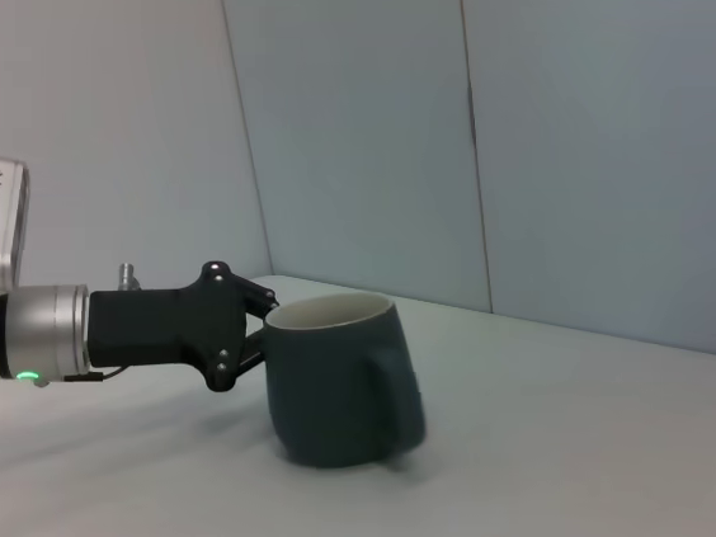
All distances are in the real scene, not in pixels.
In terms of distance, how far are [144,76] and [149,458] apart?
0.591m

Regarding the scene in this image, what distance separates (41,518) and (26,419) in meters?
0.182

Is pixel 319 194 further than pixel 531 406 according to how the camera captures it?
Yes

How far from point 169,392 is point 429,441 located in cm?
24.8

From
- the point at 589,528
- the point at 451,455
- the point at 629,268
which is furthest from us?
the point at 629,268

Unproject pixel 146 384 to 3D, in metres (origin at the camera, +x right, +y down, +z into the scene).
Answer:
(-0.182, 0.100, 0.668)

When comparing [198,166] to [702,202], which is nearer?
[702,202]

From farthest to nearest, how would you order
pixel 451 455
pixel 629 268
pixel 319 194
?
pixel 319 194 > pixel 629 268 > pixel 451 455

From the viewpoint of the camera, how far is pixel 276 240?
104.9cm

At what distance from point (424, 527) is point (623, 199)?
0.313 meters

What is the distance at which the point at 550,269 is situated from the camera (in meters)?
0.663

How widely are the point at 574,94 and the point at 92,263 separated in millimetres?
612

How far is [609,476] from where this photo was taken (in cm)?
42.2

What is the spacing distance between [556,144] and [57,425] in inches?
17.79

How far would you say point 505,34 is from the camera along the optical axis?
0.640 meters

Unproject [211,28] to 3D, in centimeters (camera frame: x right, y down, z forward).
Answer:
(-19.2, -31.5, 101.9)

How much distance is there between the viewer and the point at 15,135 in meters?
0.882

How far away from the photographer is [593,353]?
60.2 cm

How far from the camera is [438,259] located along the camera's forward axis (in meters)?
0.781

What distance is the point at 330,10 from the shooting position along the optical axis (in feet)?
2.709

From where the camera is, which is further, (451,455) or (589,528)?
(451,455)

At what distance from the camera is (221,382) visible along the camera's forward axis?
0.484m

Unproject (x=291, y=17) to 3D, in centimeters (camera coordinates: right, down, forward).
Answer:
(-7.6, -28.8, 88.8)
